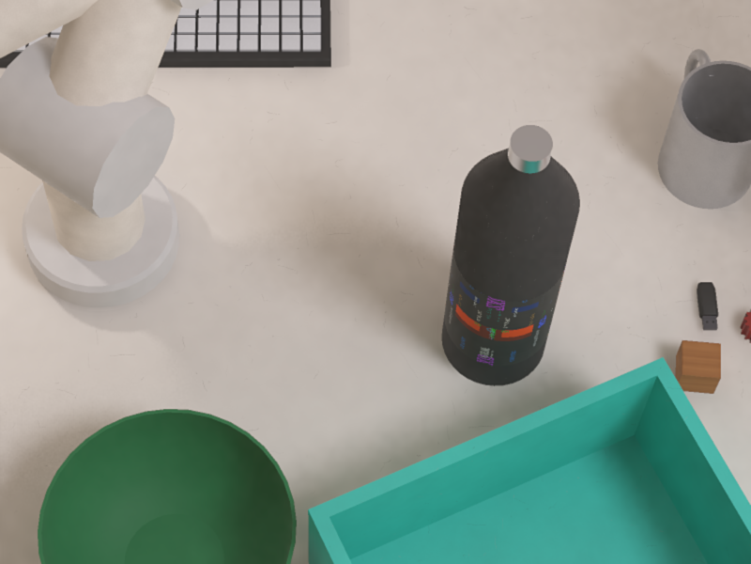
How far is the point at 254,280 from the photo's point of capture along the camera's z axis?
62.44 inches

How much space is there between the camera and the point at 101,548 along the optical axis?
4.788ft

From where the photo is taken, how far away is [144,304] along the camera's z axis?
1.573 m

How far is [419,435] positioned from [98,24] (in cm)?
42.7

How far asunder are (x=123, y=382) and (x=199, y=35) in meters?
0.342

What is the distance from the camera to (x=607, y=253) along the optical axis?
1.608m

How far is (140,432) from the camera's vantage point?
1455mm

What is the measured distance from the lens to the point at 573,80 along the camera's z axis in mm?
1691

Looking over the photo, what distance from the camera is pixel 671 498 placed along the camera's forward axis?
1.499 meters

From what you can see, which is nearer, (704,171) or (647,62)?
(704,171)

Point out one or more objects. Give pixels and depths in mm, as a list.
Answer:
- bottle (509,259): 1352 mm
- mug (717,117): 1649 mm

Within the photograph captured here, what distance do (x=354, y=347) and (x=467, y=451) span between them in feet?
0.670

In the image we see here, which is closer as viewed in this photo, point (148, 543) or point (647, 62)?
point (148, 543)

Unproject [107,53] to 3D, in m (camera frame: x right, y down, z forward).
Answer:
(-0.198, -0.169, 1.369)

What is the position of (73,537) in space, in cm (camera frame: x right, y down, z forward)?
(-23.5, 19.8, 144.2)

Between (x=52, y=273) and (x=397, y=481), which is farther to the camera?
(x=52, y=273)

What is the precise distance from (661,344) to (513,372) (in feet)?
0.449

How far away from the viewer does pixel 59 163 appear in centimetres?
139.4
